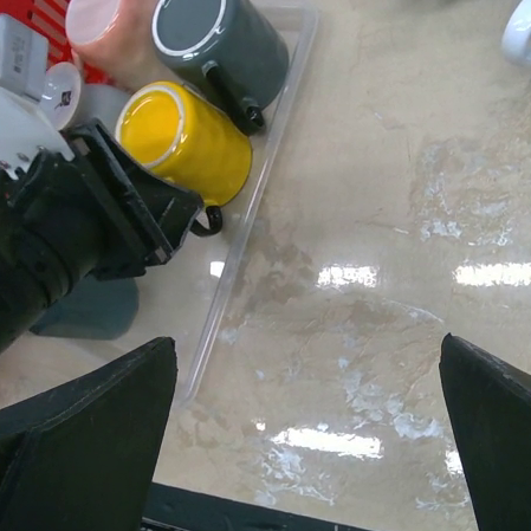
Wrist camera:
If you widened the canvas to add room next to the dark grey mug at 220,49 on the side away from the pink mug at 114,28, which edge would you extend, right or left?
Right

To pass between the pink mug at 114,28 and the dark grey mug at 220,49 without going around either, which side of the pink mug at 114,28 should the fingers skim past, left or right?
Right

